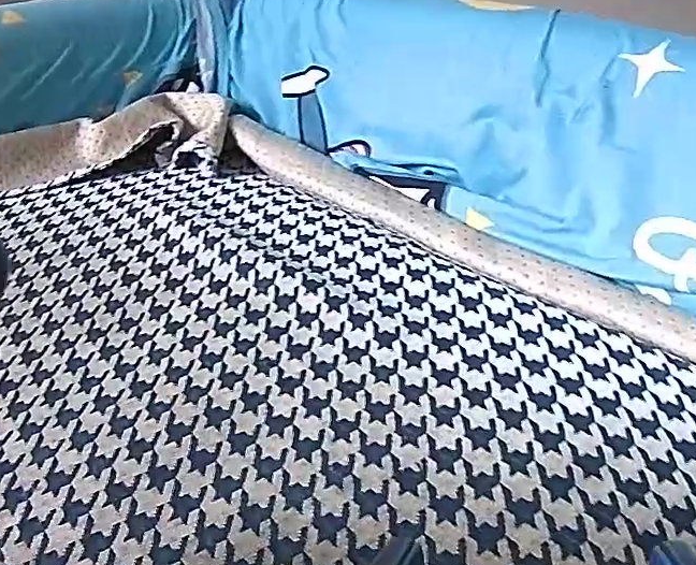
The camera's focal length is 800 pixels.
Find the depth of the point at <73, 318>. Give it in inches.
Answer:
19.0 inches
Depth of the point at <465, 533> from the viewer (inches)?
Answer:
12.1 inches
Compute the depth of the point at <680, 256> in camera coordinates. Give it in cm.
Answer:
45.3 centimetres
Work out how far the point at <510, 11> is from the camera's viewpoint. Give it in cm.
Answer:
57.9 centimetres
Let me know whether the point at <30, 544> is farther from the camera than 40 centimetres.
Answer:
No
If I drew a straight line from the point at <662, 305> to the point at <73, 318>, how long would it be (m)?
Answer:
0.359 metres
